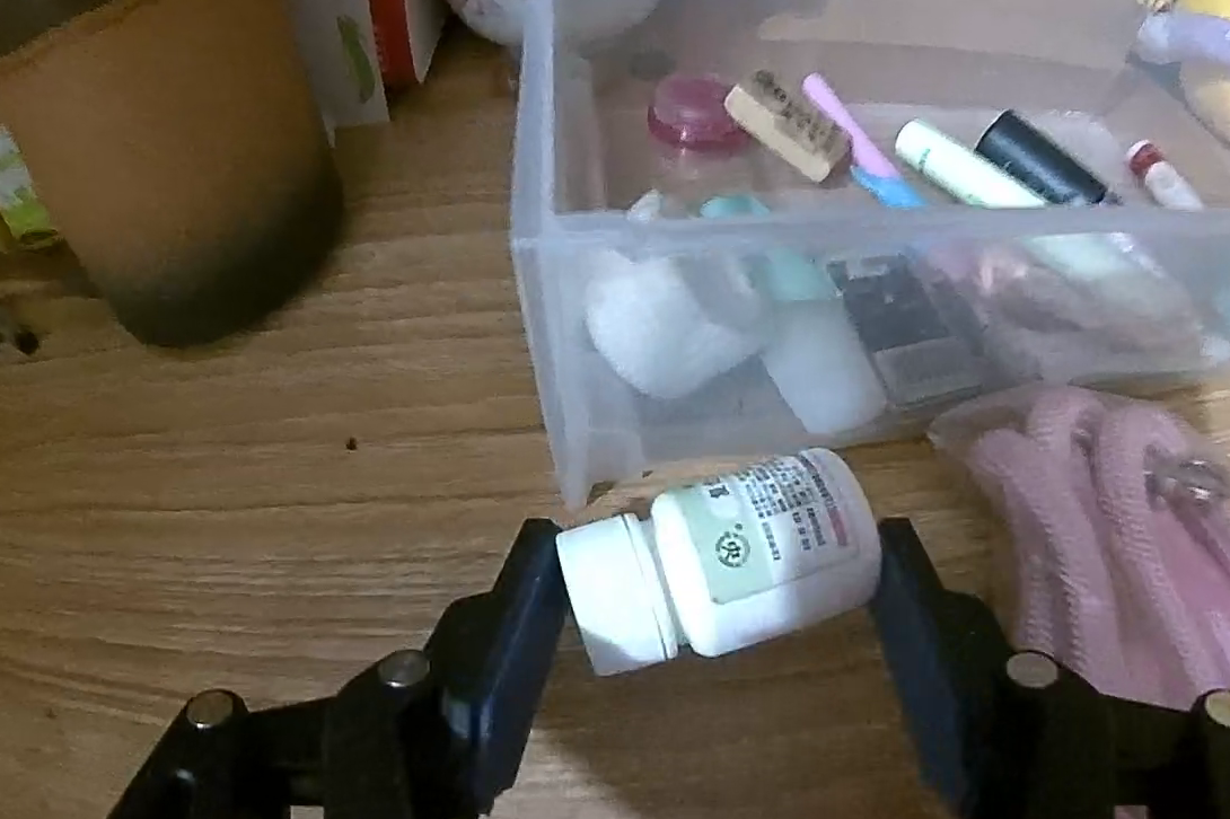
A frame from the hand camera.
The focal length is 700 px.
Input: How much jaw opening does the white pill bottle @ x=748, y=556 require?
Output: 2.7 cm
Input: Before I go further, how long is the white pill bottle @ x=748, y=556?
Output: 4.9 cm
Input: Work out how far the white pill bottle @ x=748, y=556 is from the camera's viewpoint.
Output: 10.1 cm
